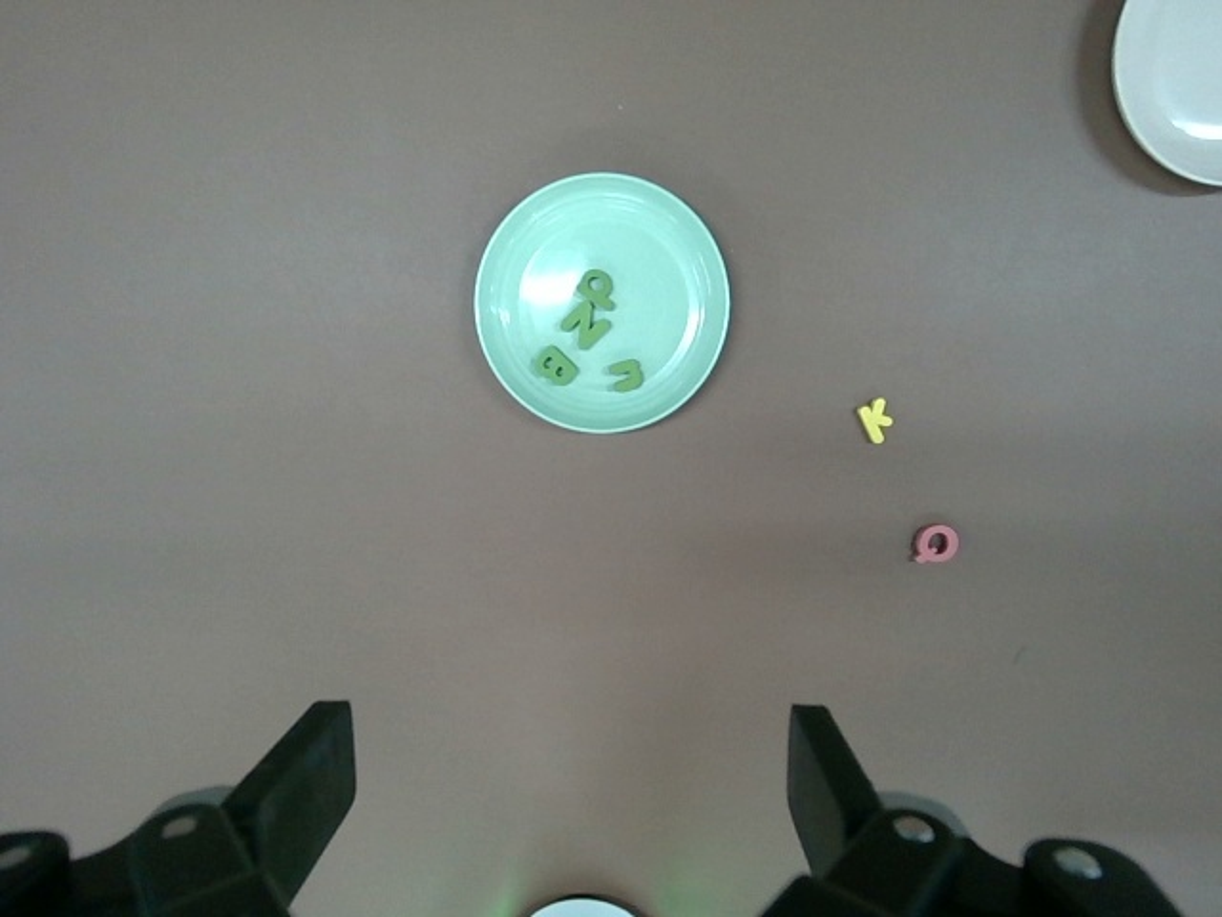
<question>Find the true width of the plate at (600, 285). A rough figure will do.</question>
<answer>20cm</answer>
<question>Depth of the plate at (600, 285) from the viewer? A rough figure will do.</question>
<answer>59cm</answer>
